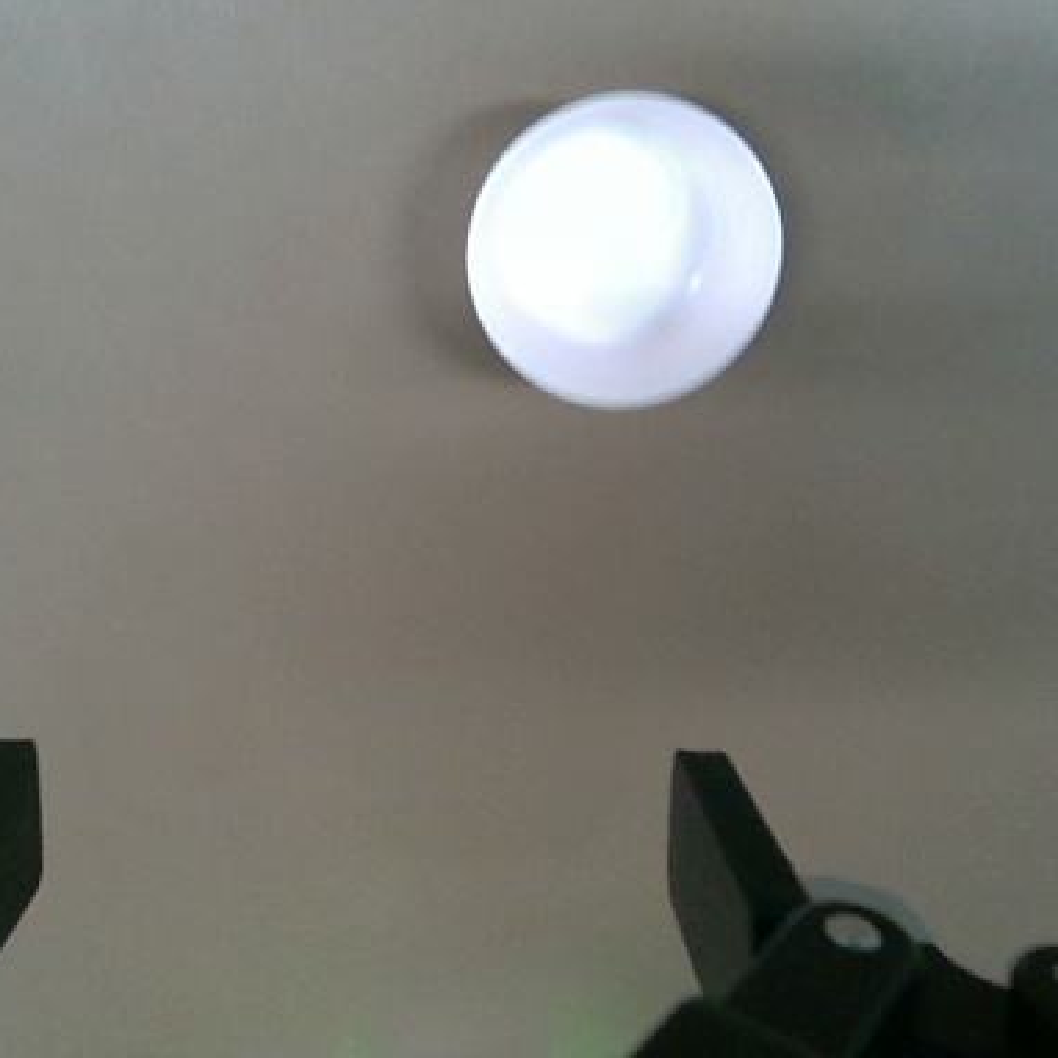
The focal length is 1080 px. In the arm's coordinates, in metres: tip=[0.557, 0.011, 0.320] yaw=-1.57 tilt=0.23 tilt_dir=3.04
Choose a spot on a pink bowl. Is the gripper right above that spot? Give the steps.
Pink bowl: pixel (624, 250)
Going straight down, the gripper lands at: (414, 327)
Offset right in the image ~ 0.086 m
Offset up in the image ~ 0.034 m
Image right, in the arm's axes = (cos(yaw), sin(yaw)) = (cos(-1.57), sin(-1.57)) = (0.001, -1.000)
Image up, in the arm's axes = (-sin(yaw), cos(yaw)) = (1.000, 0.001)
Move = offset right * image right + offset up * image up = 0.086 * (0.001, -1.000) + 0.034 * (1.000, 0.001) = (0.034, -0.086) m
Goal = tip + move = (0.557, 0.011) + (0.034, -0.086) = (0.591, -0.075) m
Length of the move = sqrt(0.034**2 + (-0.086)**2) = 0.092 m
Lined up (within 0.02 m)? 0.092 >= 0.02, so no
